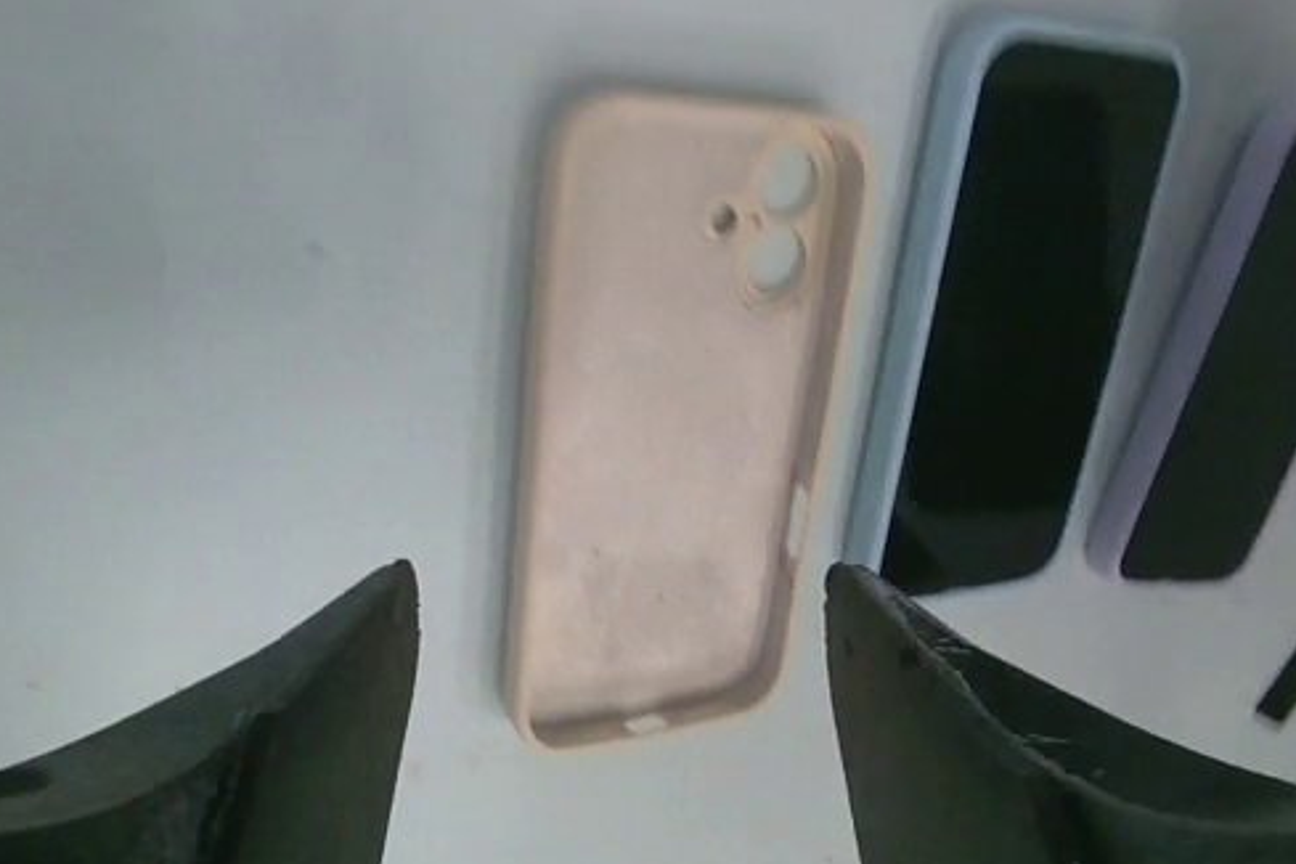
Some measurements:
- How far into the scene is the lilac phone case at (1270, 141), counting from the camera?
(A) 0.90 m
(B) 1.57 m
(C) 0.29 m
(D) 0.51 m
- C
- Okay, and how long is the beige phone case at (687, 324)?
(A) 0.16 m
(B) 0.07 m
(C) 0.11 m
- A
